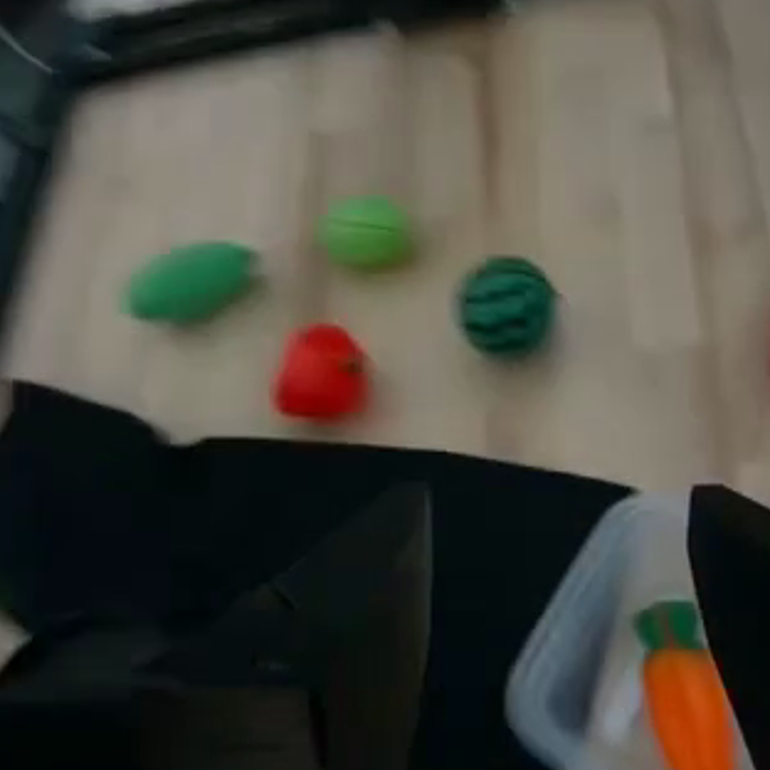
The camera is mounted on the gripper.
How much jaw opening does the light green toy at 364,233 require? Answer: Around 6.4 centimeters
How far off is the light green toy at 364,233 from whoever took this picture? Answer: Around 54.2 centimeters
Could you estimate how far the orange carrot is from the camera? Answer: Around 36.3 centimeters
